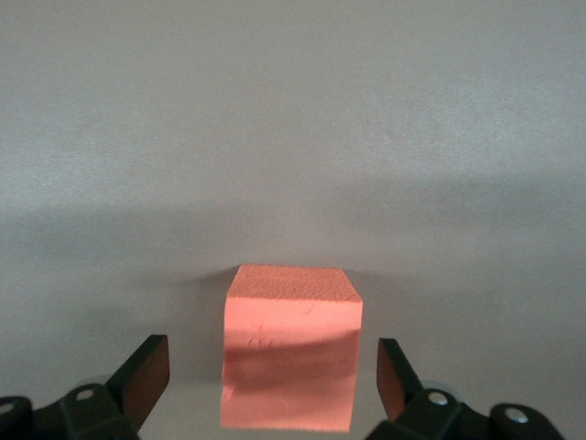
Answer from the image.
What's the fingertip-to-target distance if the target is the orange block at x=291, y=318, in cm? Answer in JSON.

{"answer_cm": 3}

